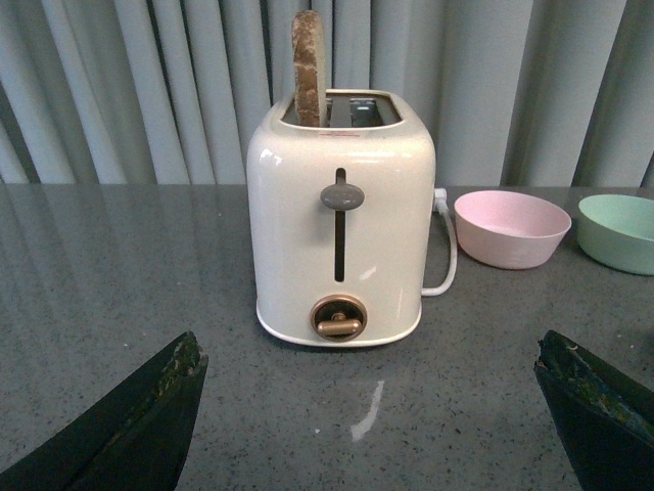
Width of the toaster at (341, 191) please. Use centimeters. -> approx. 11.7 cm
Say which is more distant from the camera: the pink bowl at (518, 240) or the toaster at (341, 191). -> the pink bowl
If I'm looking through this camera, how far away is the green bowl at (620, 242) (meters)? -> approx. 0.397 m
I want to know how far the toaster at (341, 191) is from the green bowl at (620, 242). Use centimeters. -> approx. 33.3 cm
